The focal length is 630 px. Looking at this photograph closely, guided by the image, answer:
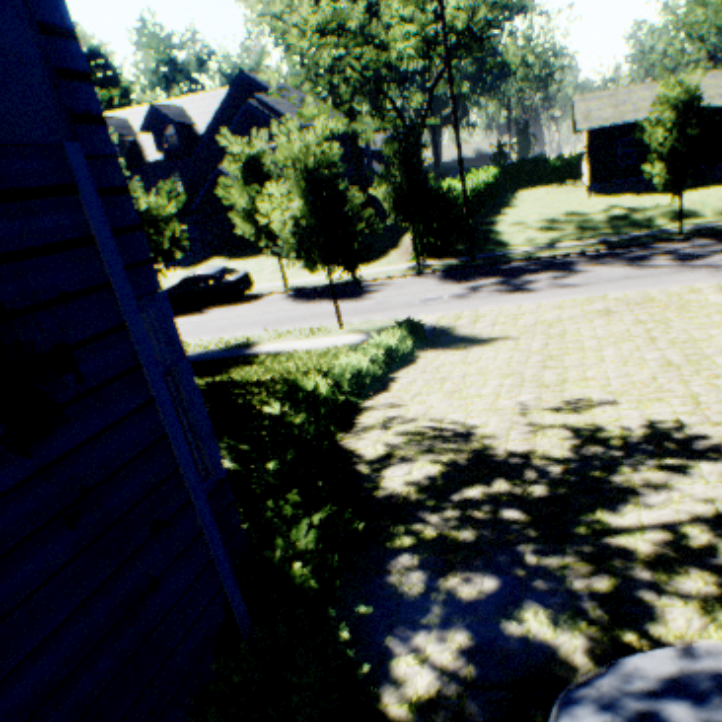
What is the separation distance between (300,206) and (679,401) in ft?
48.1

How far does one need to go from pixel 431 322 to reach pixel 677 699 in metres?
18.0

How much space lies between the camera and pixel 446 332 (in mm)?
19200

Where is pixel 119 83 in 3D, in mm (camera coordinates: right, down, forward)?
(-27707, -31687, 85918)

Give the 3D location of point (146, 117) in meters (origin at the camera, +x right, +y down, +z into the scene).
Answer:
(-15.01, -17.04, 51.99)

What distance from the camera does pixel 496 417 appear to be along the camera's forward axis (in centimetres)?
973

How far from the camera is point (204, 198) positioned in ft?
165

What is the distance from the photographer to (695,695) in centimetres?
275

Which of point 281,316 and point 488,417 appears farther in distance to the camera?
point 281,316

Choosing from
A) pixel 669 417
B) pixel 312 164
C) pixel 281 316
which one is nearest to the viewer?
pixel 669 417

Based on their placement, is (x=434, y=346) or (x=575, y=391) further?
(x=434, y=346)

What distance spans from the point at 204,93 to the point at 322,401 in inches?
1996

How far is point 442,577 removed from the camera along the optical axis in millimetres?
5855

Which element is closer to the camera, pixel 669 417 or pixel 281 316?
pixel 669 417

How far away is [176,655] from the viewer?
12.5 ft

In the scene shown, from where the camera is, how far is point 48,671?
9.72ft

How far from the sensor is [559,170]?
6522 centimetres

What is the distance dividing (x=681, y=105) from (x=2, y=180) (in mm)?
28150

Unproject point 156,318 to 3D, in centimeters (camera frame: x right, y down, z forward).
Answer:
(-149, -27, 510)

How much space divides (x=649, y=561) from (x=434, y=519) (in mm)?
2417

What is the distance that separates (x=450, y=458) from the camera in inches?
331

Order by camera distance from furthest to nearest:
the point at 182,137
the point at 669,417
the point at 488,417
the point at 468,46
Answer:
the point at 182,137 → the point at 468,46 → the point at 488,417 → the point at 669,417

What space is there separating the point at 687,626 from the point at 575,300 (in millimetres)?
16450
